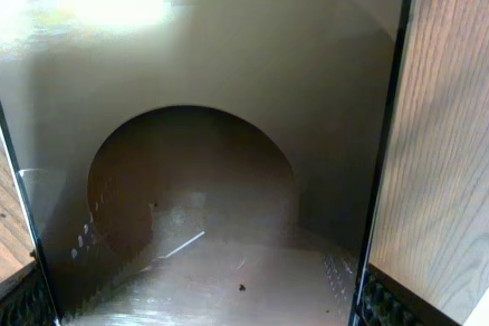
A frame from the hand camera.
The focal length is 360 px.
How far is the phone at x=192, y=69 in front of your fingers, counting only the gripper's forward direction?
0.6 centimeters.

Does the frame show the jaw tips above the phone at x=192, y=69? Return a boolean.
False.

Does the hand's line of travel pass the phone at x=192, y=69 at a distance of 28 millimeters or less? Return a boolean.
False

